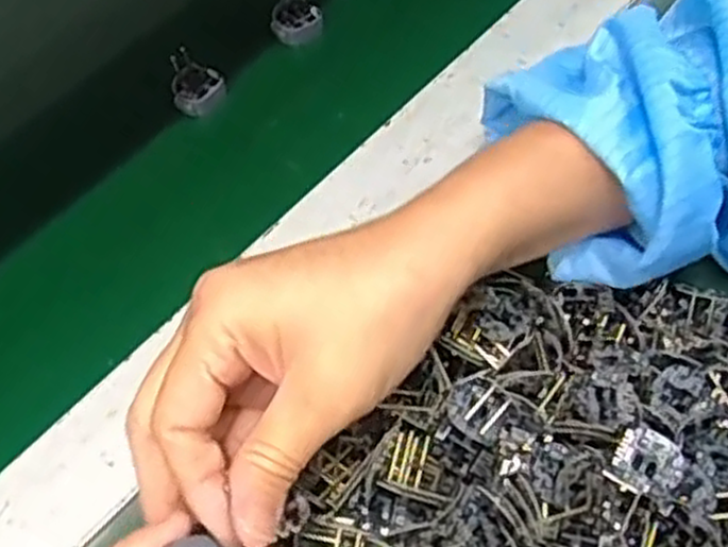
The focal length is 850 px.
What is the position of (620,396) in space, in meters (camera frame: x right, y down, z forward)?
(0.100, 0.047, 0.339)

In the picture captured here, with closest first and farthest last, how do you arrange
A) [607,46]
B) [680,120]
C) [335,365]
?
[335,365] → [680,120] → [607,46]

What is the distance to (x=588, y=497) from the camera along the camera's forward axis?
331 millimetres

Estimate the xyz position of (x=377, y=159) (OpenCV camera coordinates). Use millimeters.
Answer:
(7, -59, 430)

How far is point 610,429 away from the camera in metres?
0.341

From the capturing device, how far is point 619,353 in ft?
1.155

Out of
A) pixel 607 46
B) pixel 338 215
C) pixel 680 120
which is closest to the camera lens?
pixel 680 120

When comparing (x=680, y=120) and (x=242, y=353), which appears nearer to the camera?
(x=242, y=353)

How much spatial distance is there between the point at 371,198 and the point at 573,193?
0.131 metres

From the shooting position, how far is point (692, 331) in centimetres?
38.1

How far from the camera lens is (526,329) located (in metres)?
0.357

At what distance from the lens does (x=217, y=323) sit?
0.878 feet

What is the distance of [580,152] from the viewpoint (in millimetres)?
313

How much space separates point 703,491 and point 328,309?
166 millimetres

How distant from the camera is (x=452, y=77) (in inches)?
17.50

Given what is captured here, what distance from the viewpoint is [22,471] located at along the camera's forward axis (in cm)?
37.1

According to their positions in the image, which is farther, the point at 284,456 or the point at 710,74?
the point at 710,74

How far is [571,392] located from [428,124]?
159 mm

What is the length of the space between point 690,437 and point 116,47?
76.6cm

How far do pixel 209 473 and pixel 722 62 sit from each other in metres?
0.246

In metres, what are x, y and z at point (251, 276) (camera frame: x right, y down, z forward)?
(-0.036, 0.000, 0.270)

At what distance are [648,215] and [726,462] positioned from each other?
0.333 feet
